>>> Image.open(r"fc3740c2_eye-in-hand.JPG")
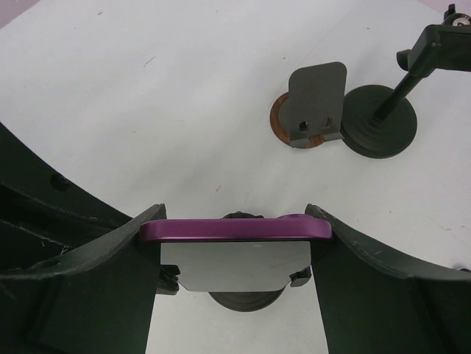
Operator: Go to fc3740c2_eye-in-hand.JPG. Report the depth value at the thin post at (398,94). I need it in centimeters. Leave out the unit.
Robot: 34.1
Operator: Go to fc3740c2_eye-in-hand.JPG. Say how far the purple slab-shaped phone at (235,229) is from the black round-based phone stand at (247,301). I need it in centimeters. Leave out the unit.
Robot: 27.6
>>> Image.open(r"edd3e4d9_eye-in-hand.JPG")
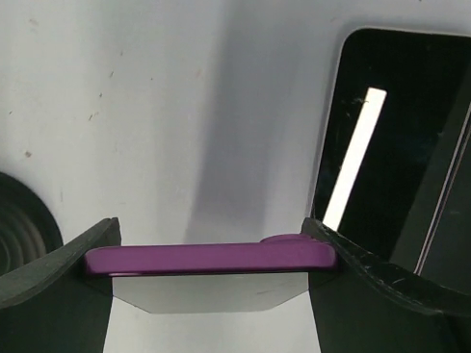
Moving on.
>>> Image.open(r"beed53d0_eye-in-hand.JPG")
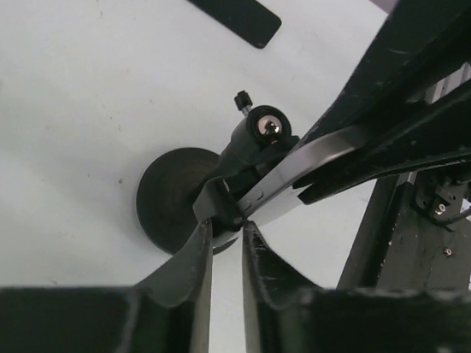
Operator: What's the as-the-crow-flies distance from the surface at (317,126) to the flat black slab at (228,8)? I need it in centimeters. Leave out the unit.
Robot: 40.2
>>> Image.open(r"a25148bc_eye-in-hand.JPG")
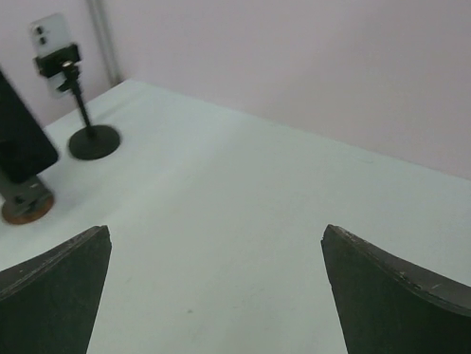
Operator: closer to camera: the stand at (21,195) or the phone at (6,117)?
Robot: phone
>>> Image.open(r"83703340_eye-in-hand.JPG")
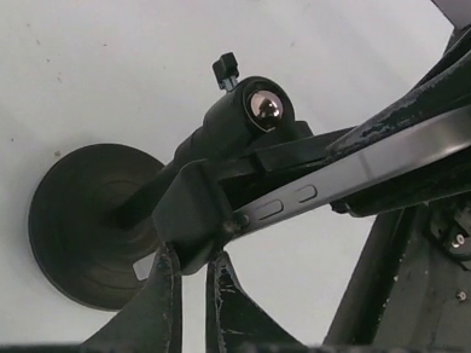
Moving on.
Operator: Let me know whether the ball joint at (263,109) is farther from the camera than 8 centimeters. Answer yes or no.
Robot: yes
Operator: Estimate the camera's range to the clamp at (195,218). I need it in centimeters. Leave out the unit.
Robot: 13.5
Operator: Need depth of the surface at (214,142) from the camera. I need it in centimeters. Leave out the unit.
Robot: 18.0
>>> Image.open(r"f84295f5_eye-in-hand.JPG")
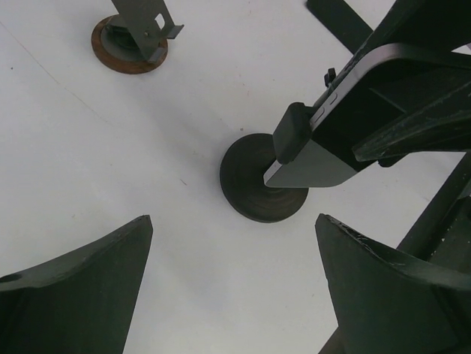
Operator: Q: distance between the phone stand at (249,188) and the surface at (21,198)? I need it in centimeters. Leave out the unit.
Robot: 23.5
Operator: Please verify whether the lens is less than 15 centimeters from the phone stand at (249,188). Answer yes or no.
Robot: no
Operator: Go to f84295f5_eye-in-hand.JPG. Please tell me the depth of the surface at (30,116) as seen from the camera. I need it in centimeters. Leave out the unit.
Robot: 32.0
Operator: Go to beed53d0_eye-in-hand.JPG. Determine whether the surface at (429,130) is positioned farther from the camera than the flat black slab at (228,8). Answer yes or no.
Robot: no
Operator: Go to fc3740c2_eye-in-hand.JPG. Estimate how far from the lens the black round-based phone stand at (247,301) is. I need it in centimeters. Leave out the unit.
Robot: 34.1
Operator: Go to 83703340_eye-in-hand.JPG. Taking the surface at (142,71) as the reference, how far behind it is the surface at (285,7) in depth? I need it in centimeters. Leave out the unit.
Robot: 12.0
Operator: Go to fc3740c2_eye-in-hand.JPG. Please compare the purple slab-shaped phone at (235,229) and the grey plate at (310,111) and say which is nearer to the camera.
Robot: purple slab-shaped phone
